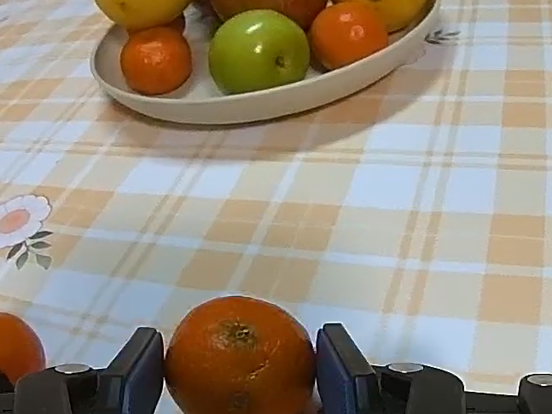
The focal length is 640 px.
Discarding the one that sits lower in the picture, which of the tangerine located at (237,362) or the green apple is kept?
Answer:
The green apple.
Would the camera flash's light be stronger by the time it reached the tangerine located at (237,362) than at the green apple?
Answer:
Yes.
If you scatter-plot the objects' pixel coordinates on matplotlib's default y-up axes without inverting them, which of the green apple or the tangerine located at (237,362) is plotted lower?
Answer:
The green apple.
